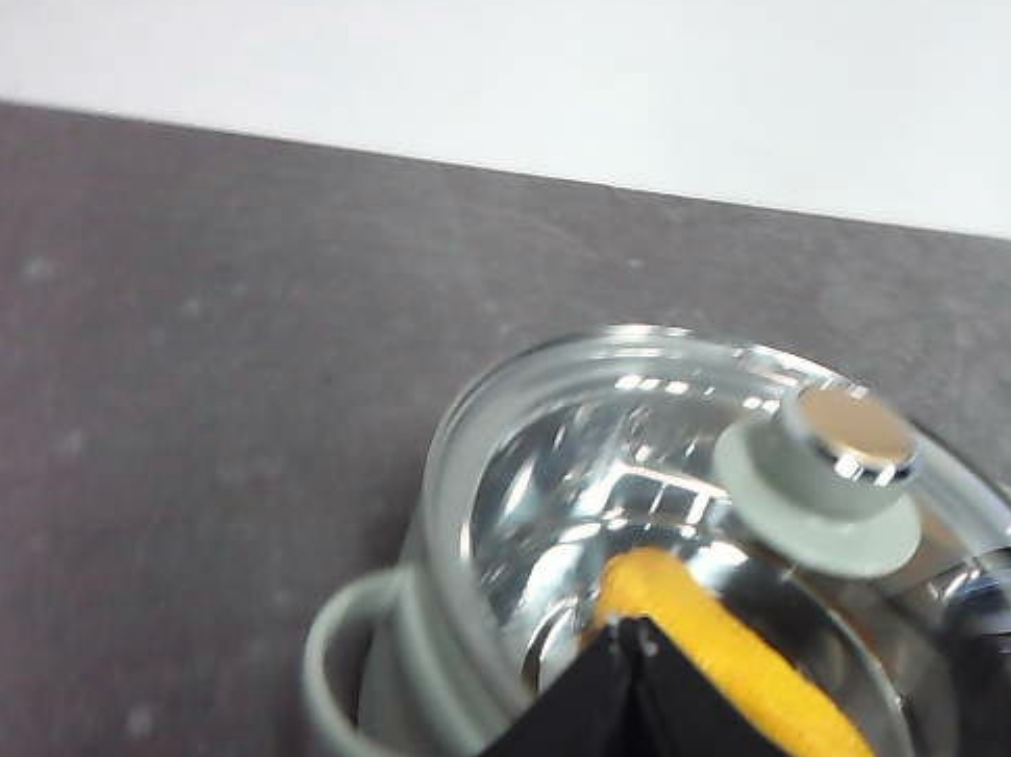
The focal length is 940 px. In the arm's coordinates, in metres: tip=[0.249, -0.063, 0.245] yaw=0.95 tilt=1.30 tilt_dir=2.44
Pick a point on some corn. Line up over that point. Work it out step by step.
Corn: pixel (741, 672)
Where the gripper would land: below the image
Error right in the image ≈ 0.086 m
Error up in the image ≈ 0.138 m
Image right, in the arm's axes = (cos(yaw), sin(yaw)) = (cos(0.95), sin(0.95)) = (0.582, 0.813)
Image up, in the arm's axes = (-sin(yaw), cos(yaw)) = (-0.813, 0.582)
Move = error right × image right + error up × image up = 0.086 × (0.582, 0.813) + 0.138 × (-0.813, 0.582) = (-0.062, 0.150) m
Goal = tip + move = (0.249, -0.063) + (-0.062, 0.150) = (0.187, 0.087) m
Length of the move = √((-0.062)² + 0.150²) = 0.162 m
Lined up before the move (within 0.02 m)? 0.162 ≥ 0.02, so no
